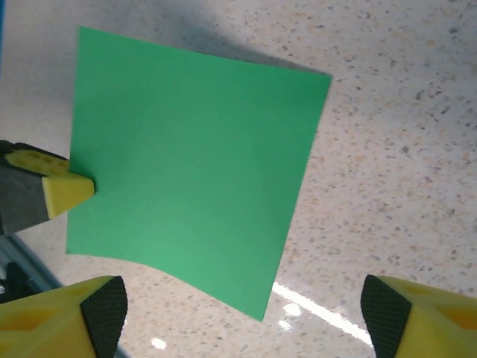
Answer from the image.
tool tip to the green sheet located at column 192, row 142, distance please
15.8 cm.
